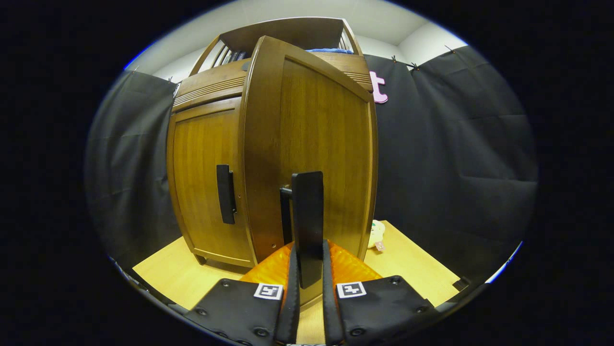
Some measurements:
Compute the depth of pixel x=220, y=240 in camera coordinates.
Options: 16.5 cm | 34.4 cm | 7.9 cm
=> 34.4 cm
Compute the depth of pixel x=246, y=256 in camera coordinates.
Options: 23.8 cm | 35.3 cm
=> 35.3 cm
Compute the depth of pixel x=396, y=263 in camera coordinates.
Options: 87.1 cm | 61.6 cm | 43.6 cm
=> 43.6 cm
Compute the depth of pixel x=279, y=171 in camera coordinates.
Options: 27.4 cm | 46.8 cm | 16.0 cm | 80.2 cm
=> 16.0 cm
